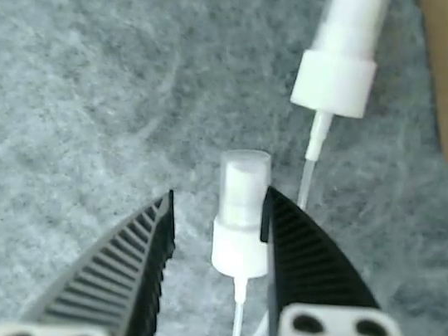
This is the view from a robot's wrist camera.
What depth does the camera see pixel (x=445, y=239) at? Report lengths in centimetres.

Maybe 14.8 centimetres.

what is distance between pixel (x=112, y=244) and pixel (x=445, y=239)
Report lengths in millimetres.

They're about 125 millimetres apart.

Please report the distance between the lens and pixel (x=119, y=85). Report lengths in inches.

About 5.3 inches.

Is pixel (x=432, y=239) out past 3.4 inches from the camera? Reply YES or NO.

YES

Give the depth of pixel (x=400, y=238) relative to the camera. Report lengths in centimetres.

I'd estimate 14.9 centimetres.

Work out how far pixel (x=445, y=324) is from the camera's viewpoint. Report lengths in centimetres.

15.7 centimetres, roughly.

